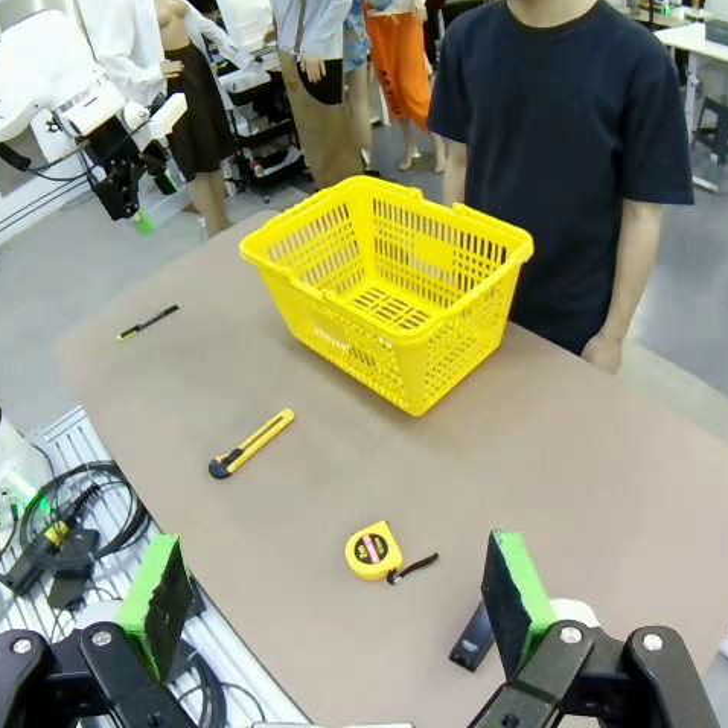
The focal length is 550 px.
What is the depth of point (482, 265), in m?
0.752
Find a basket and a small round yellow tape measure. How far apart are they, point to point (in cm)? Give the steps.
Basket: at (393, 282), depth ≈ 92.9 cm
Small round yellow tape measure: at (372, 553), depth ≈ 60.0 cm
Difference across the image ≈ 36.5 cm
Depth difference = 92.9 - 60.0 = 32.9 cm
Distance = √(difference across the image² + depth difference²) = √(36.5² + 32.9²) = 49.1 cm
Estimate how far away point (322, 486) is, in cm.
69.7
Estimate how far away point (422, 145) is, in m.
3.366
